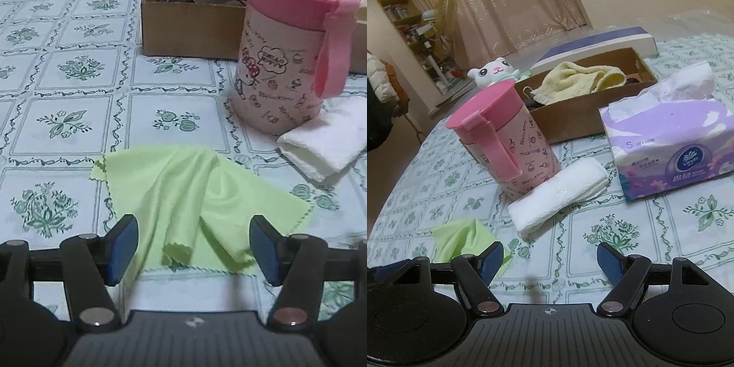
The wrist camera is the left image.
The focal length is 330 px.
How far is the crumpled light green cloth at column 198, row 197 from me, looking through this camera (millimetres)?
218 mm
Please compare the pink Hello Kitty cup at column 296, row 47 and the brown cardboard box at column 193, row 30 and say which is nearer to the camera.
The pink Hello Kitty cup
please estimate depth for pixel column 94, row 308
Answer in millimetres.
65 mm
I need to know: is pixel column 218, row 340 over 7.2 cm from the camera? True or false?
False
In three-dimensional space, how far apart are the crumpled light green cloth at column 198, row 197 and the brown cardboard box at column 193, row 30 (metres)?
0.187 m
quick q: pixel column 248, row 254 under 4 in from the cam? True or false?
False
